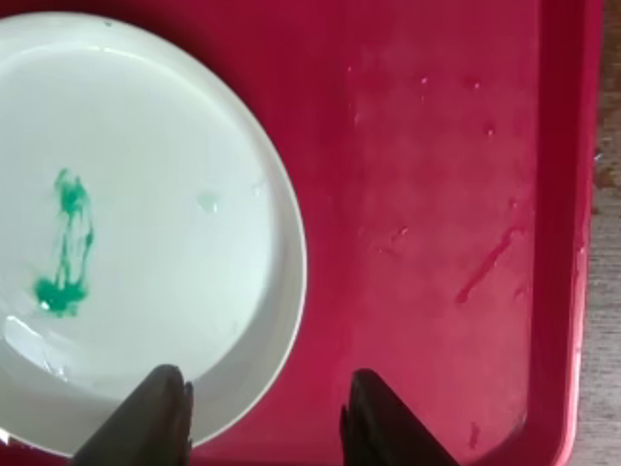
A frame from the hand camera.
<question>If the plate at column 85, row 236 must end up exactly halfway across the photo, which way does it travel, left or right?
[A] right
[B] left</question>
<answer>A</answer>
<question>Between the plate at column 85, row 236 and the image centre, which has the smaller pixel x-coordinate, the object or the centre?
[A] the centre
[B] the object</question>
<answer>B</answer>
